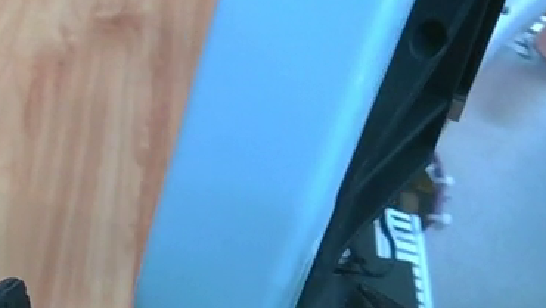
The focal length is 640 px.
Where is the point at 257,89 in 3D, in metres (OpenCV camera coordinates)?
(-0.003, -0.010, 0.105)

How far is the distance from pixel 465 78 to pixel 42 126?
0.33 meters

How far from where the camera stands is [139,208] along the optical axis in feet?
1.46

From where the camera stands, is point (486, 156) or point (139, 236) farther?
point (486, 156)

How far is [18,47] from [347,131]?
0.45 meters

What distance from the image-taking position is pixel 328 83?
0.10 m

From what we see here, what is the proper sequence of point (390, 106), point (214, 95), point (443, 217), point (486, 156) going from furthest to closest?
point (486, 156)
point (443, 217)
point (390, 106)
point (214, 95)

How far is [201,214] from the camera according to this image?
0.361 feet

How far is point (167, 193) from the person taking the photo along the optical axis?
112 mm

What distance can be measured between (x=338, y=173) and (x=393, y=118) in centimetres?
6.4

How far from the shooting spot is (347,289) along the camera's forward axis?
478 millimetres

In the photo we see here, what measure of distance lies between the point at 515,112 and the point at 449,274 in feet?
0.82

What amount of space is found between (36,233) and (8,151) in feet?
0.23

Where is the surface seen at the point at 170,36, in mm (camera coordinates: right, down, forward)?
(-92, -103, 565)

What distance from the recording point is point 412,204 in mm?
558

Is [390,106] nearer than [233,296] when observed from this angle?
No

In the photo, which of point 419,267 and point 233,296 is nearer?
point 233,296

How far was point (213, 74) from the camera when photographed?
0.11 meters

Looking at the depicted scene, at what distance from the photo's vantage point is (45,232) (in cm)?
40.4

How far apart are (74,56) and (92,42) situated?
0.94 inches

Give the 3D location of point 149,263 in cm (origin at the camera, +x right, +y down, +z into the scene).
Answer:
(-2.3, 2.0, 11.4)

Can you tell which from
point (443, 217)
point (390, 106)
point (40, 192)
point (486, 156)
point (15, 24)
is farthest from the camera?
point (486, 156)

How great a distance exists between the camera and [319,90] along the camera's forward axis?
10.3cm
